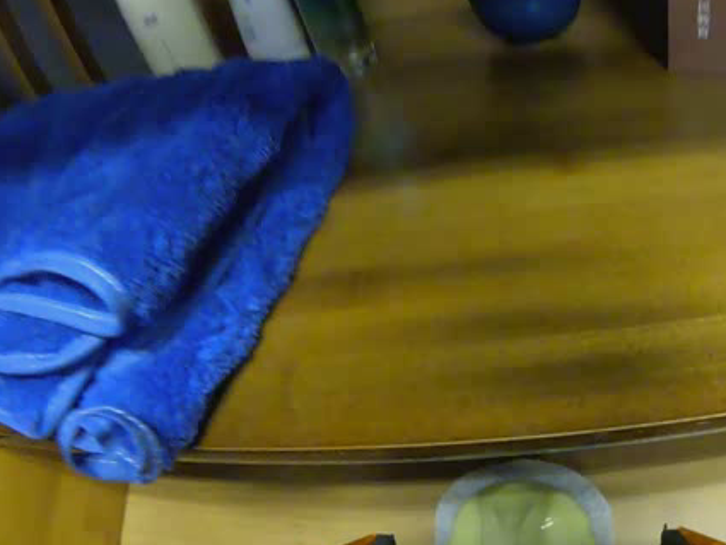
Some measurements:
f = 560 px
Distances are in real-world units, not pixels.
how far apart pixel [356, 197] and pixel [291, 417]

~4.1 inches

Which has the larger distance to the camera, pixel [356, 197] or pixel [578, 265]?

pixel [356, 197]

Check whether pixel [720, 352] lies at a greater depth than pixel [178, 96]. (yes/no)

no

Would pixel [474, 337] be farther from the viewpoint than pixel [508, 5]? (yes/no)

no

i need the depth for pixel [291, 417]

~5.8 inches

How far is it from pixel [508, 5] over to pixel [578, 265]?

~7.2 inches

